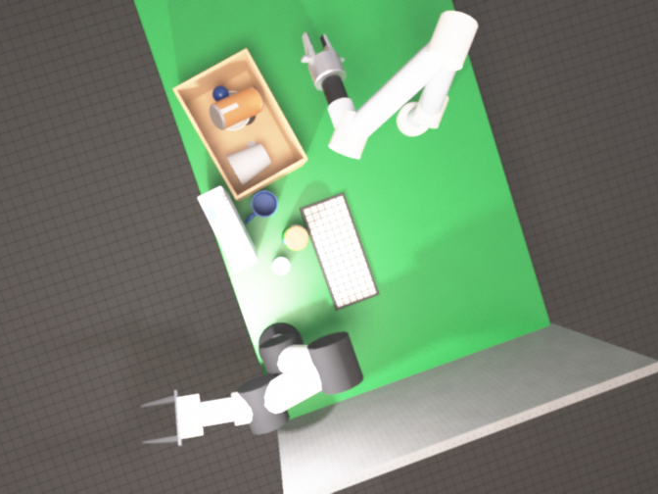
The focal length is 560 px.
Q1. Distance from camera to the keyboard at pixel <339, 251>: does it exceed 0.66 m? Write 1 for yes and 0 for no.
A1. 1

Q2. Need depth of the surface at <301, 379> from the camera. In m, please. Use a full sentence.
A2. The z-distance from the camera to the surface at <301, 379> is 1.21 m.

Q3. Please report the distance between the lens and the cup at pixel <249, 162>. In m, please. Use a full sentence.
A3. The range from the camera to the cup at pixel <249, 162> is 1.43 m.

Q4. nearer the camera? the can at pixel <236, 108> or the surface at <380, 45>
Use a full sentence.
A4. Depth-wise, of the can at pixel <236, 108> and the surface at <380, 45>, the nearer is the can at pixel <236, 108>.

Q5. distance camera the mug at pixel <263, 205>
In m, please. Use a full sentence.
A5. The scene depth at the mug at pixel <263, 205> is 1.52 m.

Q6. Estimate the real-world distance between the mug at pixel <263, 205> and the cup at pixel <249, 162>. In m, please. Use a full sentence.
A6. Measured point to point, the mug at pixel <263, 205> and the cup at pixel <249, 162> are 0.14 m apart.

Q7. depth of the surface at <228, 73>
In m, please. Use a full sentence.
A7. The range from the camera to the surface at <228, 73> is 1.42 m.

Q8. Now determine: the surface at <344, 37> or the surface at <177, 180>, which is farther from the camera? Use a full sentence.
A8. Of the surface at <344, 37> and the surface at <177, 180>, the more remote from the camera is the surface at <177, 180>.

